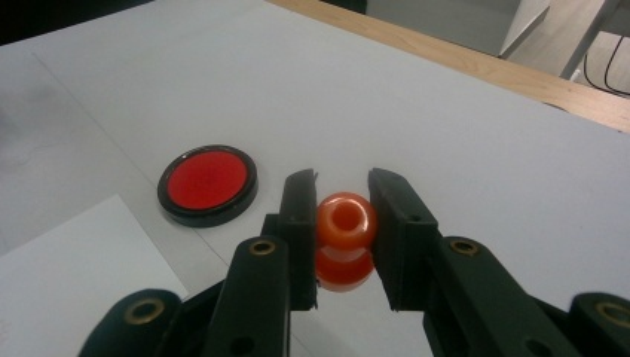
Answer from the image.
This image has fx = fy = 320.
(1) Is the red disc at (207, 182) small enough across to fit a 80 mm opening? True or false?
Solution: true
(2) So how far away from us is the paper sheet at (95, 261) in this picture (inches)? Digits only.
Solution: 7.8
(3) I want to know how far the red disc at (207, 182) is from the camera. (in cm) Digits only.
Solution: 22.3
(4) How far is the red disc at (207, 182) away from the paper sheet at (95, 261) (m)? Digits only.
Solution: 0.082
